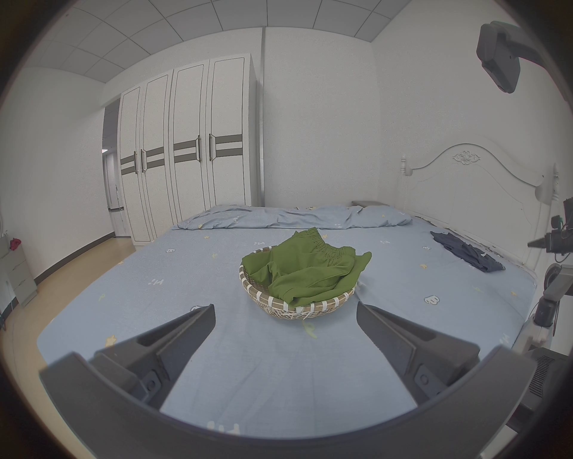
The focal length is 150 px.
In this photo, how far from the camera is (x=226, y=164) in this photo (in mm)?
1244

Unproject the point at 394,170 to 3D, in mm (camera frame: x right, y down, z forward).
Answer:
(1235, -676, 1472)

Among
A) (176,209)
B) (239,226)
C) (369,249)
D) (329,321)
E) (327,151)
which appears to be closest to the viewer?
(329,321)

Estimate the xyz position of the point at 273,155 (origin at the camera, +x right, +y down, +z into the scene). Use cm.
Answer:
(-14.8, -87.4, 170.4)

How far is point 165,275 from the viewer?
1.409 ft

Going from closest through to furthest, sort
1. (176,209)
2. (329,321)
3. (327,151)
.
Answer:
(329,321)
(176,209)
(327,151)

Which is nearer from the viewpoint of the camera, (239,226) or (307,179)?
(239,226)

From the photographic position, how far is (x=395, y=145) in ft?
4.57

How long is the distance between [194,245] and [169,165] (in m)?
1.10

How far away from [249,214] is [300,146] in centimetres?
121.7

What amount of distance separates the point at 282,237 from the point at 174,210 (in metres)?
1.26

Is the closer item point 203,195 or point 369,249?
point 369,249

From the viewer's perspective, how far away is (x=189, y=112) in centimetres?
105.1

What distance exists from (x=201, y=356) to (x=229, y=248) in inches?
18.54

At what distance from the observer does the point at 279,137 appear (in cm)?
164.2

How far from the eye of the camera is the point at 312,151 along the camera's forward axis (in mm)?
1712

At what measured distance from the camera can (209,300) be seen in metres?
0.35

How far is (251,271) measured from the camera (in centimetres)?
34.8

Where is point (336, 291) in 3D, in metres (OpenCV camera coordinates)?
(0.097, 0.118, 0.279)

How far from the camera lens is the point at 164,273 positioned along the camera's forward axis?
0.44 metres

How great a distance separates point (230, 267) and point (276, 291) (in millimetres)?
288

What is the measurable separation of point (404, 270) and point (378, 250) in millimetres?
161

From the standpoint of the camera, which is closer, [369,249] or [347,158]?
[369,249]
